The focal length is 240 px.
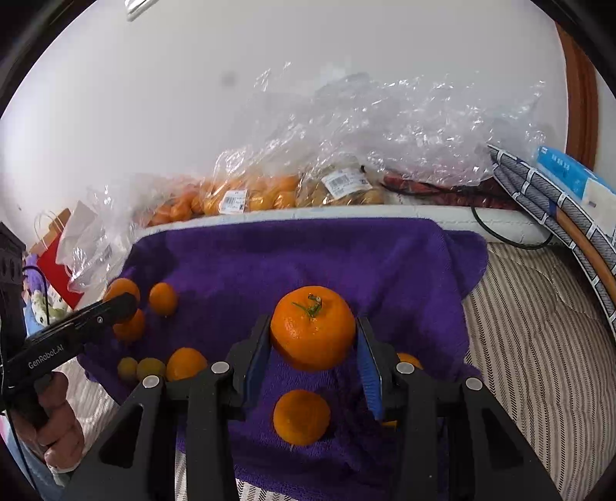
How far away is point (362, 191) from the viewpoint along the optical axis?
0.260 meters

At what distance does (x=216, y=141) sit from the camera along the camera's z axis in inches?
13.95

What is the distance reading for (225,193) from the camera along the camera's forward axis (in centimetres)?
33.4

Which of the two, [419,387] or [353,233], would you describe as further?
[353,233]

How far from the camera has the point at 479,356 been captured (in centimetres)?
12.7

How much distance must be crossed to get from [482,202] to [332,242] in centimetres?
17.5

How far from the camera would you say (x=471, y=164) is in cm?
19.3

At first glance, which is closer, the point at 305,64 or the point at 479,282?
the point at 479,282

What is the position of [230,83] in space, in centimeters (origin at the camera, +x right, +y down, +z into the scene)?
(-13.3, -28.9, 28.5)

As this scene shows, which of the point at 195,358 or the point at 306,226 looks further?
the point at 306,226

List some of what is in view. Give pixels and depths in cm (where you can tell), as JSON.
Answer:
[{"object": "blue tissue pack", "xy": [569, 169]}, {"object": "green stem", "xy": [313, 311], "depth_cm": 10.3}, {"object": "striped bed cover", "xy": [539, 347]}, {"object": "black cable", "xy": [507, 240]}]

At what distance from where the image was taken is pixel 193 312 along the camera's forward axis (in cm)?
20.4

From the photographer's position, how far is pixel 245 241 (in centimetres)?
24.5

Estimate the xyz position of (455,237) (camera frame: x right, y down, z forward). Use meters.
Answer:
(0.123, -0.022, 0.177)

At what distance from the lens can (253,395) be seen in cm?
7.4

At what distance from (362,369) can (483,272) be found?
0.147 m

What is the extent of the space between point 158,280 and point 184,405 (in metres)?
0.241

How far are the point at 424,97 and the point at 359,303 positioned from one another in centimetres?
26.5
